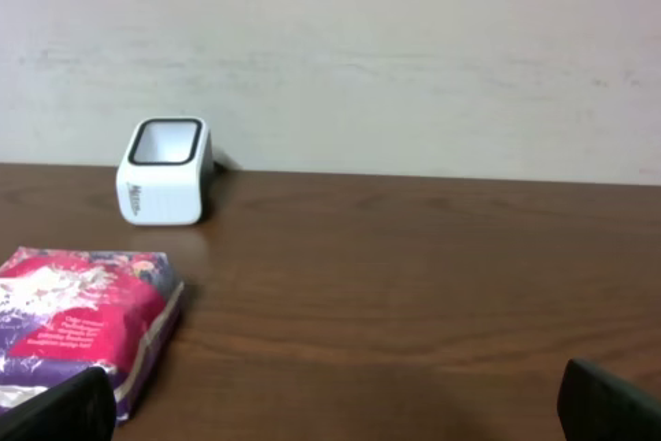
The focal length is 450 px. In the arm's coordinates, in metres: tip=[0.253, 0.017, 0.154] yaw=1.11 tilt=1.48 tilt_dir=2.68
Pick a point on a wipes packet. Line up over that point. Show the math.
Wipes packet: pixel (73, 310)
Where the gripper would land: below the image
Offset right in the image: about -0.158 m
Offset up in the image: about 0.150 m
Image right, in the arm's axes = (cos(yaw), sin(yaw)) = (cos(1.11), sin(1.11)) = (0.445, 0.896)
Image up, in the arm's axes = (-sin(yaw), cos(yaw)) = (-0.896, 0.445)
Move = offset right * image right + offset up * image up = -0.158 * (0.445, 0.896) + 0.150 * (-0.896, 0.445) = (-0.205, -0.075) m
New position = tip + move = (0.253, 0.017) + (-0.205, -0.075) = (0.048, -0.058) m
Distance to move = sqrt((-0.205)^2 + (-0.075)^2) = 0.218 m
Lined up before the move (within 0.02 m)? 0.218 >= 0.02, so no
